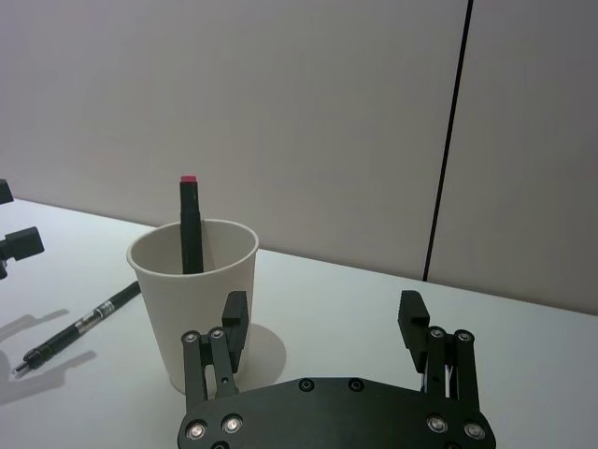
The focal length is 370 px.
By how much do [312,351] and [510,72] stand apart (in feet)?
0.996

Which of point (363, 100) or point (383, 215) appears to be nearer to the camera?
point (363, 100)

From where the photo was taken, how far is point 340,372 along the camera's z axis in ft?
0.972

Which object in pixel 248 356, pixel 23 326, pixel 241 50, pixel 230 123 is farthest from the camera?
pixel 230 123

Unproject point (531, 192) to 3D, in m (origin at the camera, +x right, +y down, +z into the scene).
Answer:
(0.225, -0.031, 0.355)

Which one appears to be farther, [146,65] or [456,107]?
[146,65]

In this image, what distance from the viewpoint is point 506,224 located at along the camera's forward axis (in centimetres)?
37.5

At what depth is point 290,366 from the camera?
11.96 inches

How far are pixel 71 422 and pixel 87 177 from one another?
0.425m

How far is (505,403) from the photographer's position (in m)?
0.271

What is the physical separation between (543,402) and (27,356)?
1.323 ft

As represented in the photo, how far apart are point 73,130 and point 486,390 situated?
615mm

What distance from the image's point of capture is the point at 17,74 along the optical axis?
0.543 m

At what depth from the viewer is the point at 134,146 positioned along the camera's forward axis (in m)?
0.517

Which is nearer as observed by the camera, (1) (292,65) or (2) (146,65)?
(1) (292,65)

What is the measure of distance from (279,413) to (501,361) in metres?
0.275

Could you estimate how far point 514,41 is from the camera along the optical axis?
1.037 feet

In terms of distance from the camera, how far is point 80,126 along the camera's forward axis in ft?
1.765

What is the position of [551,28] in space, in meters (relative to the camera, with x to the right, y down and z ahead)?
(0.210, -0.164, 0.304)

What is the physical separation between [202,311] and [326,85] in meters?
0.273

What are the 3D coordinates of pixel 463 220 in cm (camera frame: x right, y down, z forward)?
(17.4, -0.4, 39.0)

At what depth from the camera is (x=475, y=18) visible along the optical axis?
1.051 ft

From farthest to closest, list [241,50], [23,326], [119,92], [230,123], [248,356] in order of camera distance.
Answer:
[119,92], [230,123], [241,50], [23,326], [248,356]
